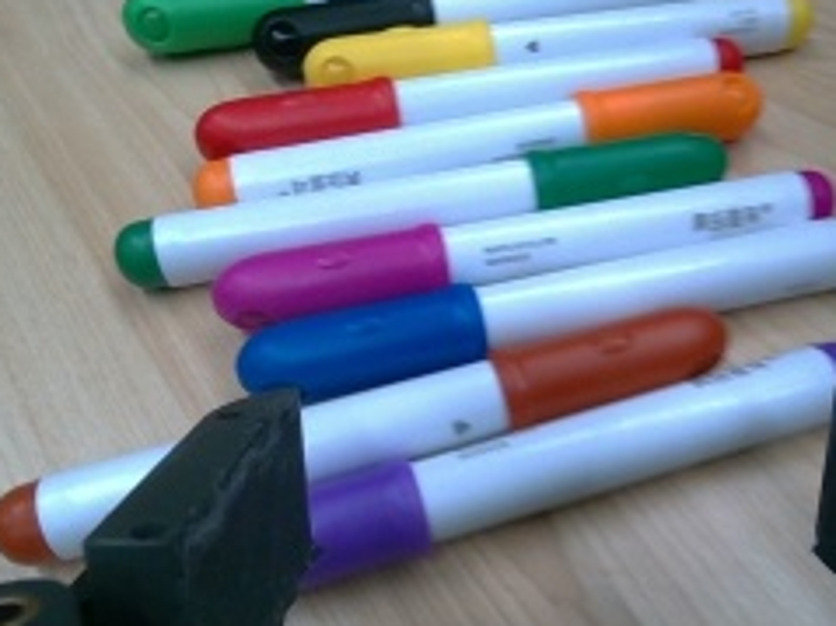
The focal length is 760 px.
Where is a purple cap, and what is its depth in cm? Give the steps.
Pixel: (369, 519)
Edges: (342, 478), (369, 569)
Size in the image = sqrt((369 - 342)^2 + (569 - 478)^2) = 95 px
Physical size: about 1.6 cm
Depth = focal length * physical size / size in the image = 760 * 1.6 / 95 = 12.8 cm
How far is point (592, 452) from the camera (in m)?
0.134
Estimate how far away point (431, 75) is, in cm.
18.6
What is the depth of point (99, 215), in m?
0.177
